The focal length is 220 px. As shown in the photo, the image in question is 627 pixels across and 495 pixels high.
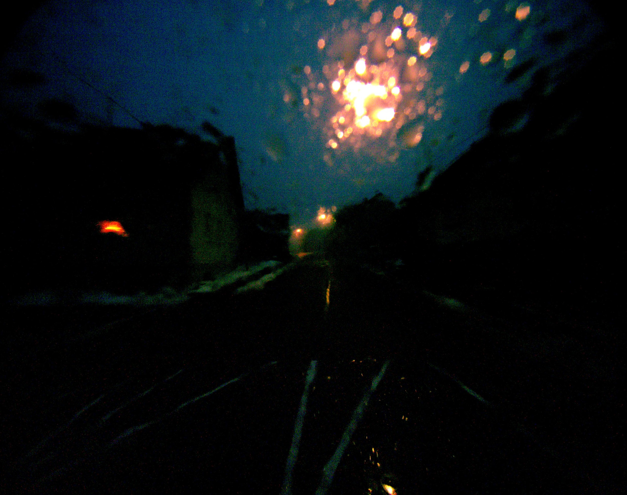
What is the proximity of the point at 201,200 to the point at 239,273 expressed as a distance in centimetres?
550

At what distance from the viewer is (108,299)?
6647 millimetres

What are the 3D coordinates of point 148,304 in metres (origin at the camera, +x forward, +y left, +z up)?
(6.47, 4.89, -1.62)

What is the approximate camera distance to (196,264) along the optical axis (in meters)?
9.56

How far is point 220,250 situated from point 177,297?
5.86 m

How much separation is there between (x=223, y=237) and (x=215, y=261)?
7.76ft

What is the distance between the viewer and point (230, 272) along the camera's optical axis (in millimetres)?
14981

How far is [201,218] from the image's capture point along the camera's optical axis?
404 inches

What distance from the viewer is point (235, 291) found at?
9.21m

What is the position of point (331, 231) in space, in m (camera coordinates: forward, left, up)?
(51.30, -3.96, 4.35)

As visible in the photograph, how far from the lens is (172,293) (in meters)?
8.27

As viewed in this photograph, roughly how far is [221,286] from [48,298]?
4981 mm

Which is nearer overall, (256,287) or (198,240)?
(256,287)

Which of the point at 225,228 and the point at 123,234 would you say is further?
the point at 225,228

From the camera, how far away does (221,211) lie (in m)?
13.7

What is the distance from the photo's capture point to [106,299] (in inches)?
261

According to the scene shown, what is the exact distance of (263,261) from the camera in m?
20.8

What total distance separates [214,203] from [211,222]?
46.0 inches

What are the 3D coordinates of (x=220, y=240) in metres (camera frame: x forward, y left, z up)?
(13.76, 5.91, 0.61)

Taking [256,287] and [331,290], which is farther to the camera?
[256,287]

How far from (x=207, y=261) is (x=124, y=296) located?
3621mm
